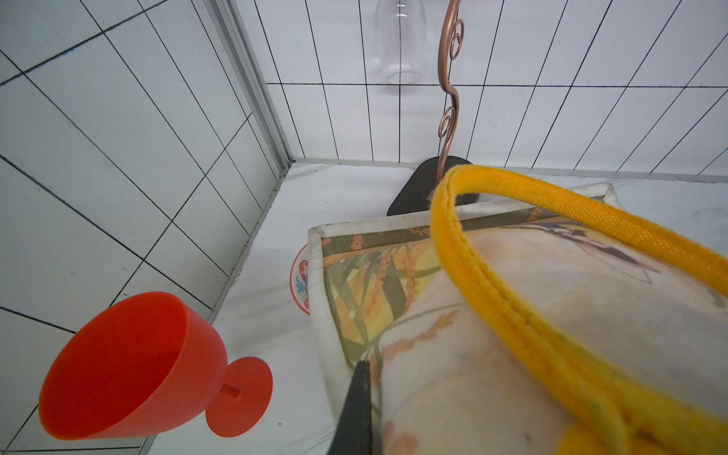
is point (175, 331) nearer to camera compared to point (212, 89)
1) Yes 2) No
1
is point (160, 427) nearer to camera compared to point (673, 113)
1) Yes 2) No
1
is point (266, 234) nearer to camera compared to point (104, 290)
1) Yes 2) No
2
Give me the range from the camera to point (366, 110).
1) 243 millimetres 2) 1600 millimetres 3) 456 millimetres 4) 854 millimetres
3
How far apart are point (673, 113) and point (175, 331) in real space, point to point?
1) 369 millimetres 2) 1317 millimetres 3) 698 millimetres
3
